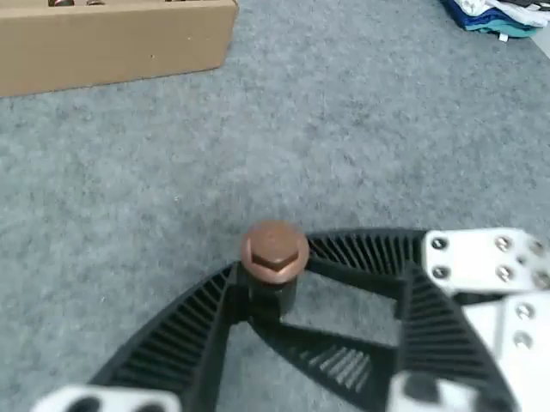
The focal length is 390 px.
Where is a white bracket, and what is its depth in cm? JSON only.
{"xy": [481, 258], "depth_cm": 12.4}
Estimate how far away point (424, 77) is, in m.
0.464
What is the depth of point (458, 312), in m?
0.100
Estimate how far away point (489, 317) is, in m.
0.114
